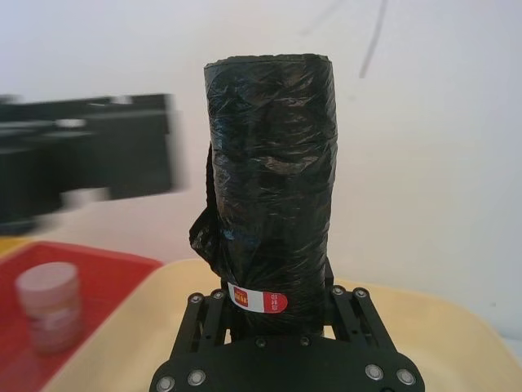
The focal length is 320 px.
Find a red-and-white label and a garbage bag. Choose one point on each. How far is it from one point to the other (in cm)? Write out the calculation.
Red-and-white label: at (257, 300), depth: about 12.8 cm
Garbage bag: at (269, 179), depth: about 10.7 cm
Gap in the image plane: about 4.7 cm
Depth gap = 12.8 - 10.7 = 2.1 cm
Total distance = sqrt(gap in the image plane^2 + depth gap^2) = sqrt(4.7^2 + 2.1^2) = 5.1 cm
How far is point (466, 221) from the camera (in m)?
0.363
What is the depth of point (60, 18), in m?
0.405
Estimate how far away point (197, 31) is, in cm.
36.4
